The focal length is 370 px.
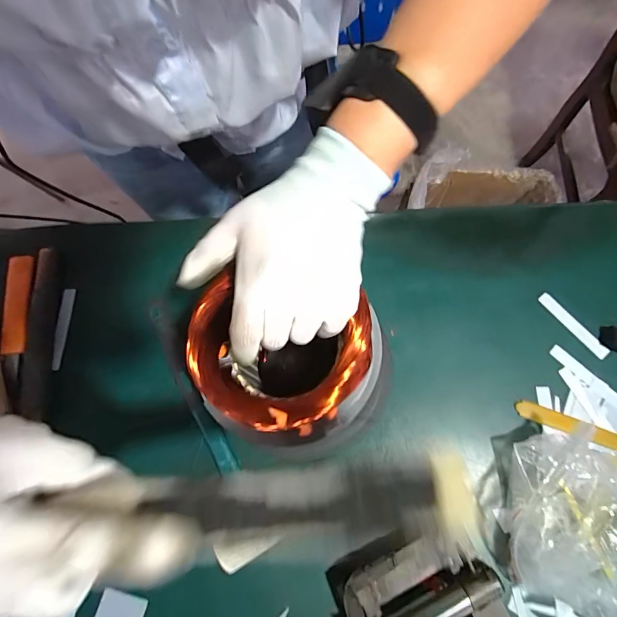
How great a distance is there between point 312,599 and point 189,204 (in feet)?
1.767

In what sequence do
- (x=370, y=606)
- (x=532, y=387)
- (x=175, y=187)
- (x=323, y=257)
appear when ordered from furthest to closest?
(x=175, y=187), (x=532, y=387), (x=370, y=606), (x=323, y=257)

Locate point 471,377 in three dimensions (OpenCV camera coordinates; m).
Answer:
(0.194, 0.080, 0.436)

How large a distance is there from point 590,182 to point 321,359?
1.496m

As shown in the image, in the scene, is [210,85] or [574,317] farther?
[574,317]

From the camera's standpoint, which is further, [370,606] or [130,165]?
[130,165]

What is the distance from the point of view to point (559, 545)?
326mm

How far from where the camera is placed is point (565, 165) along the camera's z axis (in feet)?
3.548

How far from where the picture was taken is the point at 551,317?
45.1 cm

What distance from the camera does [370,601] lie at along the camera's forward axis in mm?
350

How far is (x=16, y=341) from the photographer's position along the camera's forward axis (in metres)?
0.449

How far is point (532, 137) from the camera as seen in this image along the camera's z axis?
57.83 inches

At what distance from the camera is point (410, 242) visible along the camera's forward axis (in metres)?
0.487

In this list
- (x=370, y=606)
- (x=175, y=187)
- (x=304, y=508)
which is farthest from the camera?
(x=175, y=187)

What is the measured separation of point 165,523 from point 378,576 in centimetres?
28.1

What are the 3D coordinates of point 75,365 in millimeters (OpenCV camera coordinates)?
(-272, 66, 461)

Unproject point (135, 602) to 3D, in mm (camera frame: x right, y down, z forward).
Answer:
(-164, 280, 383)

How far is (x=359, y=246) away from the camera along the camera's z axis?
0.267 meters

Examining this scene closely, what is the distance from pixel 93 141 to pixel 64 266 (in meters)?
0.226

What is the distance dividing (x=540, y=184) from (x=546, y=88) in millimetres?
984

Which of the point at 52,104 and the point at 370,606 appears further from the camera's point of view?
the point at 370,606

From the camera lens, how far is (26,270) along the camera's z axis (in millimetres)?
471

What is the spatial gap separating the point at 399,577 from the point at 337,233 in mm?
322
